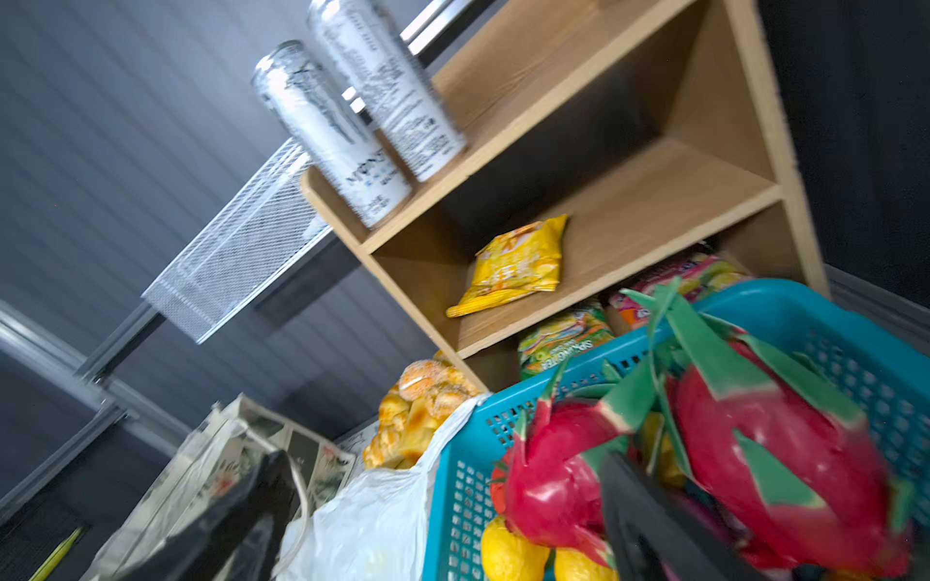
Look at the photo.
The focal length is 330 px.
**Question:** Which way, right or left, should you tell someone standing behind the camera and facing the same way to turn so the dragon fruit located at (770,434) is straight ahead?
**Answer:** right

**Question:** If this photo were flipped horizontally, would the dragon fruit located at (770,434) appear on the left or right side of the gripper?
**Answer:** left

